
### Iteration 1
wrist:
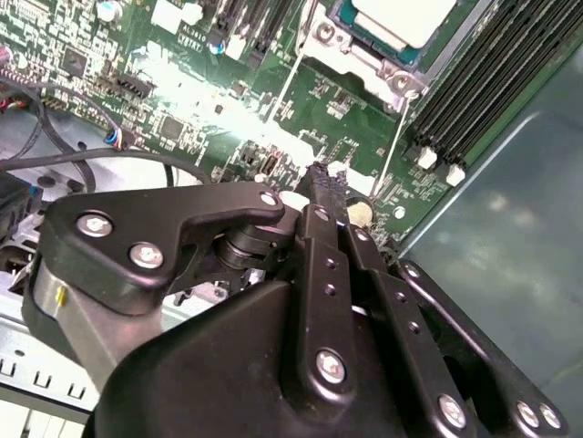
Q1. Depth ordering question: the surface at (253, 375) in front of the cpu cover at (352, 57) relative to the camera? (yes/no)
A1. yes


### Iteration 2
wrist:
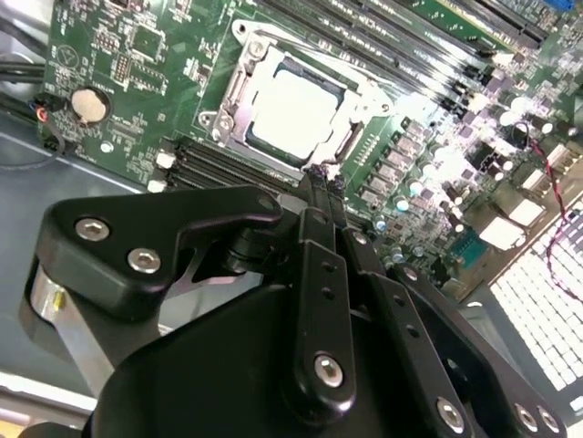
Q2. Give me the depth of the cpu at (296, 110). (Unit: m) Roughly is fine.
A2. 0.21 m, roughly.

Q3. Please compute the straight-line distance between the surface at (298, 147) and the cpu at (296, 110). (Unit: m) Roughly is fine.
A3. About 0.02 m.

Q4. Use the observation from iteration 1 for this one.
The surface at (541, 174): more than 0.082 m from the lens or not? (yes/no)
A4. yes

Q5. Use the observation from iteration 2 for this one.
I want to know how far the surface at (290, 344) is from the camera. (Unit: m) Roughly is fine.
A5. That's 0.07 m.

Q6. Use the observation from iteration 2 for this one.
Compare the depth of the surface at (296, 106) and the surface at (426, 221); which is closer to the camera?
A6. The surface at (296, 106) is in front.

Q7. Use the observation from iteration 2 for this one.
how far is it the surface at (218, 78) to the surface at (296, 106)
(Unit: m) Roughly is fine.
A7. Just about 0.05 m.

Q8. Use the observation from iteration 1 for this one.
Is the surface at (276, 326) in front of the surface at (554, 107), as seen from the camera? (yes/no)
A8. yes

